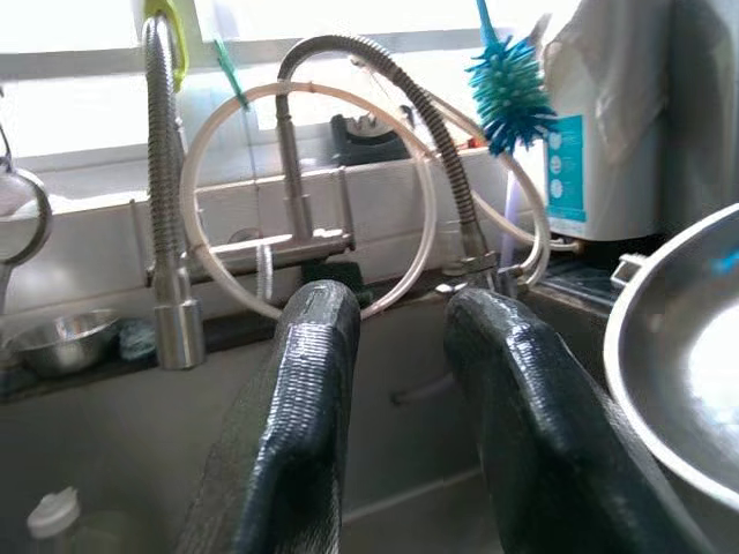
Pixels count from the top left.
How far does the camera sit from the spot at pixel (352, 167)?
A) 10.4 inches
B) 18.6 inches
B
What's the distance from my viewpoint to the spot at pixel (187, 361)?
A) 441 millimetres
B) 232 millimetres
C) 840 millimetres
B
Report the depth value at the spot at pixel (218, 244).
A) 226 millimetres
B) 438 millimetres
B
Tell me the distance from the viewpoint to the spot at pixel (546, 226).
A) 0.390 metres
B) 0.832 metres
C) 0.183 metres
A
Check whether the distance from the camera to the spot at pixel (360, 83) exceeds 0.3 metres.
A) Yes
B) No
A
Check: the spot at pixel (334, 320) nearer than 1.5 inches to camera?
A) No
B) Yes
A
